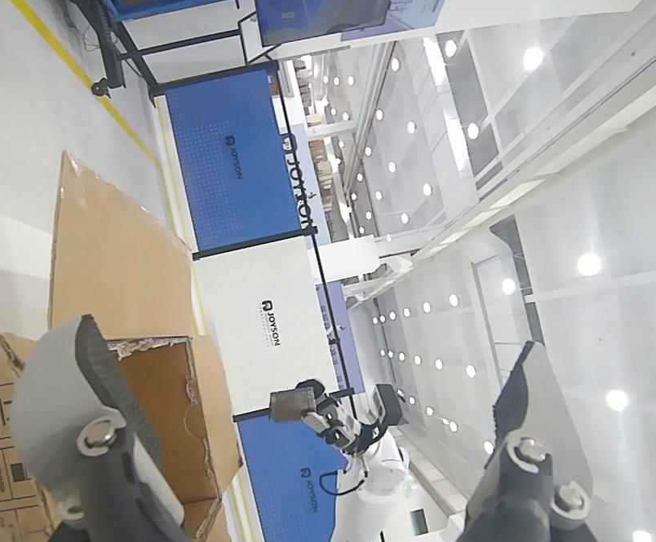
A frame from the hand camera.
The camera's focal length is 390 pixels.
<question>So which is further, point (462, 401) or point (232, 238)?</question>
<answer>The farther one is point (462, 401).</answer>
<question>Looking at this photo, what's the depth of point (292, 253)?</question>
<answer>The depth is 10.8 ft.</answer>
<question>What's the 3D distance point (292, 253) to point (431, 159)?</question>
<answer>11.0 ft</answer>
